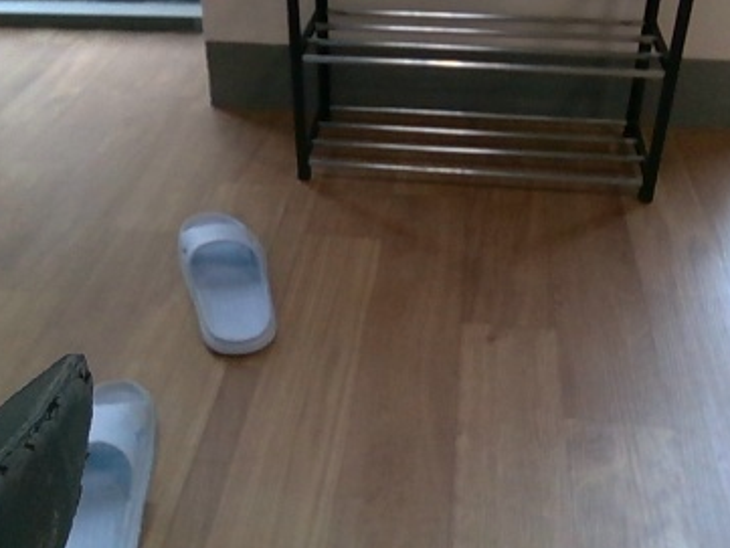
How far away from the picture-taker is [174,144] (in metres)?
1.242

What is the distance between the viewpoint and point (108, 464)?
2.364 feet

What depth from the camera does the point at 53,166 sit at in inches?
46.48

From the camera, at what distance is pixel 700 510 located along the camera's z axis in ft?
2.371

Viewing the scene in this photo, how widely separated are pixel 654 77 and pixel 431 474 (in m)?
0.667

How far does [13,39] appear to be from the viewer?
62.06 inches

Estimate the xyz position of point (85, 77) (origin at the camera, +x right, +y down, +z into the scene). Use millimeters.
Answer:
(-510, -359, 1440)

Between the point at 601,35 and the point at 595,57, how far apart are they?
38 millimetres

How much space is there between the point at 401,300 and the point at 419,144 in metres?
0.375

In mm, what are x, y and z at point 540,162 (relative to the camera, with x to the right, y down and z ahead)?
(259, -166, 1180)

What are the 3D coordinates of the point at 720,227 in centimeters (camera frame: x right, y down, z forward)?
(47.0, -6.3, 106.1)

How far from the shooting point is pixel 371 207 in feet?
3.608

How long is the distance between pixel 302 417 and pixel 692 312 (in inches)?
18.16

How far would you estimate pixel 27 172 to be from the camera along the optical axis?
1.169 meters

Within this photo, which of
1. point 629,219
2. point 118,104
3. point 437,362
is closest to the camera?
point 437,362

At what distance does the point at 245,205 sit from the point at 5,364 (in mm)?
379

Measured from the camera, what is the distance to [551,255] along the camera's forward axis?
1011mm

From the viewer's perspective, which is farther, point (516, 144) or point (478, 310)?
point (516, 144)

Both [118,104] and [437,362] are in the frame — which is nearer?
[437,362]

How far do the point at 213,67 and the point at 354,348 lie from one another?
635mm

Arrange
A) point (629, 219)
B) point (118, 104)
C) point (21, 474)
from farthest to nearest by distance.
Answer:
1. point (118, 104)
2. point (629, 219)
3. point (21, 474)

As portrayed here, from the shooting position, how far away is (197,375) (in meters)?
0.850

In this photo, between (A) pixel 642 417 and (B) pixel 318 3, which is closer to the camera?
(A) pixel 642 417
